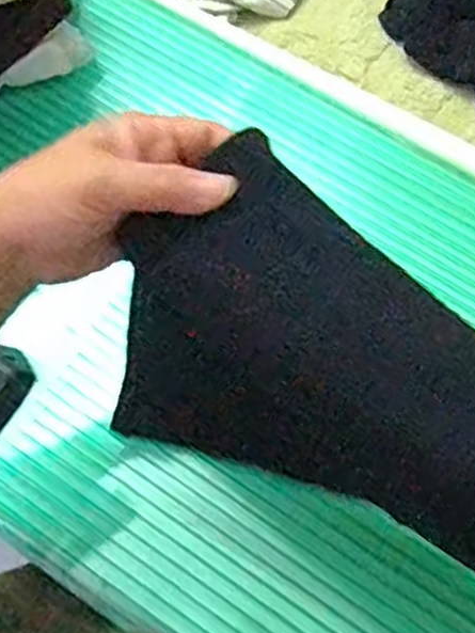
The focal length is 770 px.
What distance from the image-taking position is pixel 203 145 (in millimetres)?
366

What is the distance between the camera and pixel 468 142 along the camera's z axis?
0.657m

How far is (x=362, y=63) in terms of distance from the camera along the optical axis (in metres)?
0.716

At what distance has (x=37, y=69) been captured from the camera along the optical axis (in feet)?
2.105

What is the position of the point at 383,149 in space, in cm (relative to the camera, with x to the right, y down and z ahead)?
(12.4, -14.2, 63.2)

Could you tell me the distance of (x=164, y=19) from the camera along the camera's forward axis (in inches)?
26.13

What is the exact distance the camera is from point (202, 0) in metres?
0.726

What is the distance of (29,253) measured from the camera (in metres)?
0.354

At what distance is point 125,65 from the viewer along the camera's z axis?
65.5cm

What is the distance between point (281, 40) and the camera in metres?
0.729

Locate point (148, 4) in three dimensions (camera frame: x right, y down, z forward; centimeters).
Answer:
(-7.8, -27.4, 66.1)
